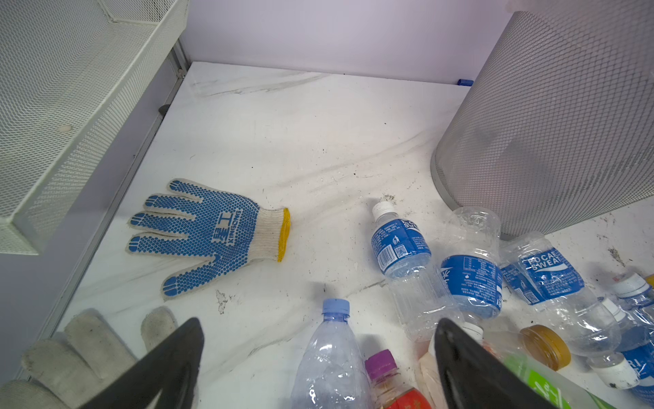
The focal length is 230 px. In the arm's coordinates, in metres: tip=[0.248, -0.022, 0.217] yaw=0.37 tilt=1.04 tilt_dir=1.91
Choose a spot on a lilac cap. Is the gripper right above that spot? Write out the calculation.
Lilac cap: at (380, 364)
Going straight down, the gripper lands at: (308, 350)
Gap right in the picture ≈ 0.075 m
Gap up in the picture ≈ -0.012 m
Picture right, in the arm's axes = (cos(yaw), sin(yaw)) = (cos(0.37), sin(0.37)) = (0.932, 0.362)
Picture up, in the arm's axes = (-sin(yaw), cos(yaw)) = (-0.362, 0.932)
Move = gap right × picture right + gap up × picture up = 0.075 × (0.932, 0.362) + (-0.012) × (-0.362, 0.932) = (0.074, 0.016) m
Target = tip + move = (0.248, -0.022) + (0.074, 0.016) = (0.322, -0.006) m
Length of the move = √(0.074² + 0.016²) = 0.076 m
Lined up (within 0.02 m)? 0.076 ≥ 0.02, so no
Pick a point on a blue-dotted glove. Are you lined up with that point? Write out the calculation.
Blue-dotted glove: at (203, 222)
Going straight down, the gripper lands at: (308, 350)
Gap right in the picture ≈ -0.154 m
Gap up in the picture ≈ 0.148 m
Picture right, in the arm's axes = (cos(yaw), sin(yaw)) = (cos(0.37), sin(0.37)) = (0.932, 0.362)
Picture up, in the arm's axes = (-sin(yaw), cos(yaw)) = (-0.362, 0.932)
Move = gap right × picture right + gap up × picture up = -0.154 × (0.932, 0.362) + 0.148 × (-0.362, 0.932) = (-0.197, 0.082) m
Target = tip + move = (0.248, -0.022) + (-0.197, 0.082) = (0.051, 0.060) m
Length of the move = √((-0.197)² + 0.082²) = 0.213 m
Lined up (within 0.02 m)? 0.213 ≥ 0.02, so no
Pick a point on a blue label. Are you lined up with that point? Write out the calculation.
Blue label: at (398, 240)
Going straight down, the gripper lands at: (308, 350)
Gap right in the picture ≈ 0.103 m
Gap up in the picture ≈ 0.103 m
Picture right, in the arm's axes = (cos(yaw), sin(yaw)) = (cos(0.37), sin(0.37)) = (0.932, 0.362)
Picture up, in the arm's axes = (-sin(yaw), cos(yaw)) = (-0.362, 0.932)
Move = gap right × picture right + gap up × picture up = 0.103 × (0.932, 0.362) + 0.103 × (-0.362, 0.932) = (0.059, 0.133) m
Target = tip + move = (0.248, -0.022) + (0.059, 0.133) = (0.307, 0.111) m
Length of the move = √(0.059² + 0.133²) = 0.145 m
Lined up (within 0.02 m)? 0.145 ≥ 0.02, so no
